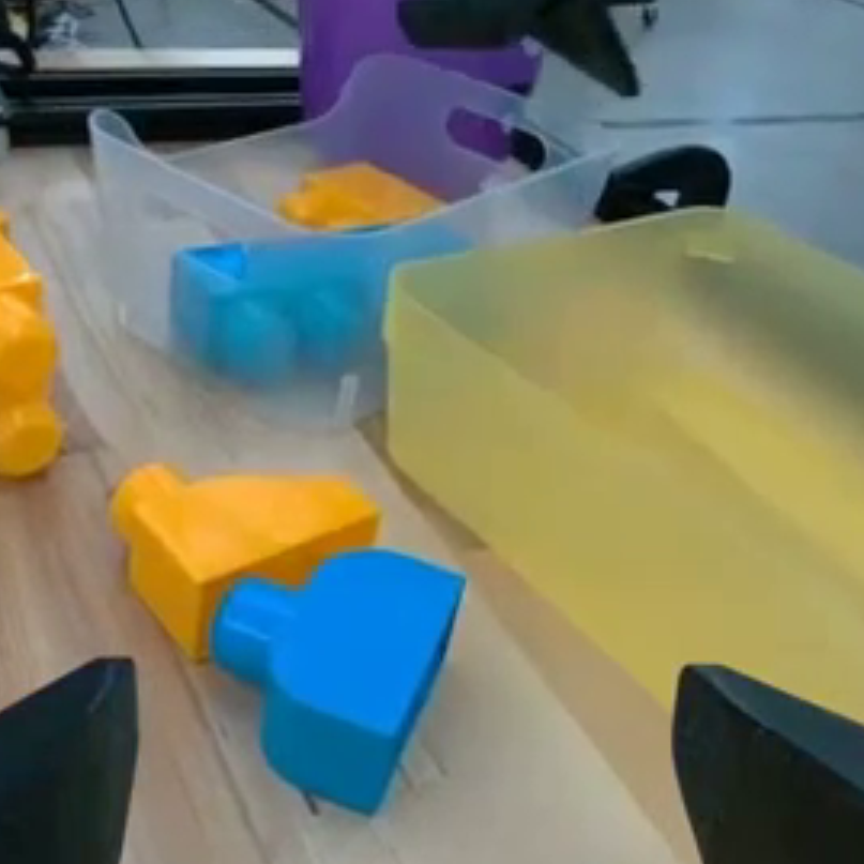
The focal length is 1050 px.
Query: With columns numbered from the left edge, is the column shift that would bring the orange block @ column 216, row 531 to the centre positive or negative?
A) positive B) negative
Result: A)
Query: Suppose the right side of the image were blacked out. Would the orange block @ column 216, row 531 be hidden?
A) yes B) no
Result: B)
